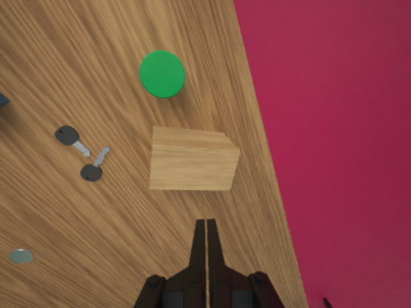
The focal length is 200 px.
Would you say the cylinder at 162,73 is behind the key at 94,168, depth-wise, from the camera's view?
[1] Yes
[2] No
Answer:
[2]
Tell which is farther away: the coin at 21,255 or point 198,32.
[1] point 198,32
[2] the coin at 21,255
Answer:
[2]
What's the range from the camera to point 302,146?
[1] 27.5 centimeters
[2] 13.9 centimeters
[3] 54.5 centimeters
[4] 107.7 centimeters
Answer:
[4]
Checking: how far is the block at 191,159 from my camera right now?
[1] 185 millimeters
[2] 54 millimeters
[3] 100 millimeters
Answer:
[1]
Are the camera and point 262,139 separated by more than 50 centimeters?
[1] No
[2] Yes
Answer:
[1]
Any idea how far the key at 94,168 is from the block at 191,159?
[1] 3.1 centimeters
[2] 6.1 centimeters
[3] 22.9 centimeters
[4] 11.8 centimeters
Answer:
[4]
